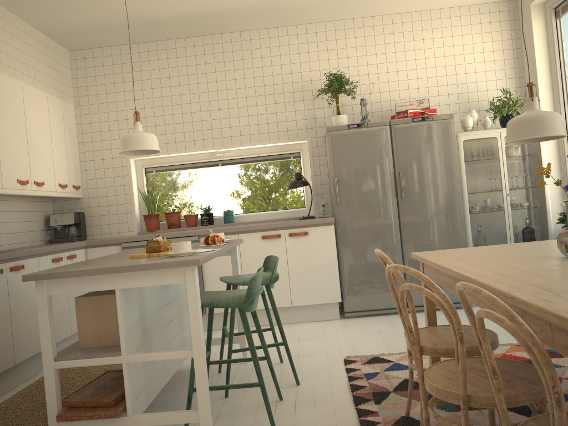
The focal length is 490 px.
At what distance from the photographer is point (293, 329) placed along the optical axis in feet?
14.0

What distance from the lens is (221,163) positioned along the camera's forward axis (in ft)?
17.1

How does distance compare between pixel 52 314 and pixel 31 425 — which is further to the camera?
pixel 31 425

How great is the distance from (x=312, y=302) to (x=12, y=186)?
2658mm

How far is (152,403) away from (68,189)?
8.86 ft

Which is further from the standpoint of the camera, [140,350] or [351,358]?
[351,358]

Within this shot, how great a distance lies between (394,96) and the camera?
4.94 m

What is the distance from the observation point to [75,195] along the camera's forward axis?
4917 mm

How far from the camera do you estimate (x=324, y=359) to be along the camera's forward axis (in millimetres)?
3358

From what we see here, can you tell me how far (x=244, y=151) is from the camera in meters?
5.16

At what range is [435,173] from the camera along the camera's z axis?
14.5 ft

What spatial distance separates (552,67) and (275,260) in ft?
11.2

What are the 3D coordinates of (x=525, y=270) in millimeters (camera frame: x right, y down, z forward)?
(808, 204, 1645)

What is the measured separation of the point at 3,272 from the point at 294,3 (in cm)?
325

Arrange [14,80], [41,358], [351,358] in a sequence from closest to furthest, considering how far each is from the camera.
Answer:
[351,358] → [41,358] → [14,80]

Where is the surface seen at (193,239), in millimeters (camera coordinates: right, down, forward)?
(-820, 271, 4448)

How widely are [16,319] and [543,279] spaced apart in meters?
3.29

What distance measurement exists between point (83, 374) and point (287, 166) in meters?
2.75

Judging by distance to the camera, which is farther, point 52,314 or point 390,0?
point 390,0

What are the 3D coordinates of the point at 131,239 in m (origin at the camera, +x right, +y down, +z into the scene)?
(-1.38, 0.27, 4.47)

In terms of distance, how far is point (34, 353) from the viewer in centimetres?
356

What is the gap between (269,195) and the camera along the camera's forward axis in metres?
5.18

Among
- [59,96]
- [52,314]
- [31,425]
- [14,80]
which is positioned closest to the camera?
[52,314]
